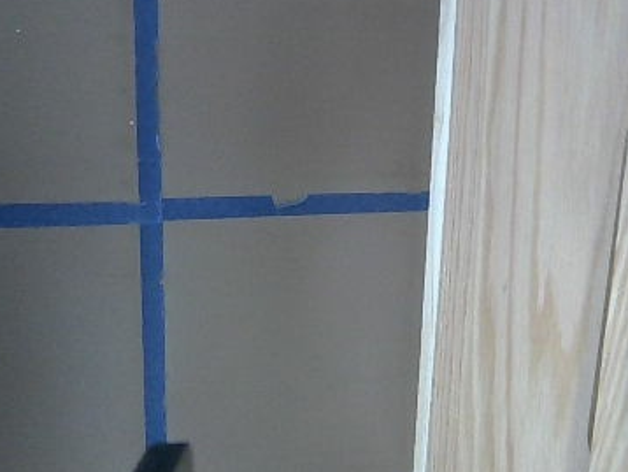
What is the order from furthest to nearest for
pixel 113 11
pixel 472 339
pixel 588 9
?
pixel 472 339 > pixel 113 11 > pixel 588 9

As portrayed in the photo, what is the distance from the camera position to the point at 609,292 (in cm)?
26.3

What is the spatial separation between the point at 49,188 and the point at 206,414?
0.125 metres

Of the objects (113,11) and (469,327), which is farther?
(469,327)

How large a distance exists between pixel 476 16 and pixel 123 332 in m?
0.204

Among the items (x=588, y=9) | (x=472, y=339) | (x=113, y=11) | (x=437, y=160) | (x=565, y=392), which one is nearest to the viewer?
(x=588, y=9)

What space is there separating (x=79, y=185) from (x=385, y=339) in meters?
0.161

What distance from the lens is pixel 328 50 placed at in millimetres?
365

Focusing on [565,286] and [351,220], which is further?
[351,220]

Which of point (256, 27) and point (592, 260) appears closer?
point (592, 260)

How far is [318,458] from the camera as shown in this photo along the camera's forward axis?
410mm

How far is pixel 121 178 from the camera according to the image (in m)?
0.352

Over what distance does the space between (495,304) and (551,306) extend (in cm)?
4.3

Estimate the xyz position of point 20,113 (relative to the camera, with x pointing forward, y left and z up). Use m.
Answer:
(0.335, 0.115, 0.048)

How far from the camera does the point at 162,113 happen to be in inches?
13.80

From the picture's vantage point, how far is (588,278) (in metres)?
0.274

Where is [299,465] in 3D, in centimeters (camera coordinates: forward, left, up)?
(40.8, 0.7, -11.5)

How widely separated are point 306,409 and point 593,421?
16.4 centimetres

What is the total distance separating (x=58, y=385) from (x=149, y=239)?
7.5 centimetres

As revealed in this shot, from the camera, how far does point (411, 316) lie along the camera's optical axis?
40.8 cm

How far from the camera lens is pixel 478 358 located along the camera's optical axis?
0.355 metres

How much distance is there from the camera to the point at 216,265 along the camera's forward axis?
37.2 centimetres

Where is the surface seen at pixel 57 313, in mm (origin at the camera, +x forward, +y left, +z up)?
(356, 108, -33)
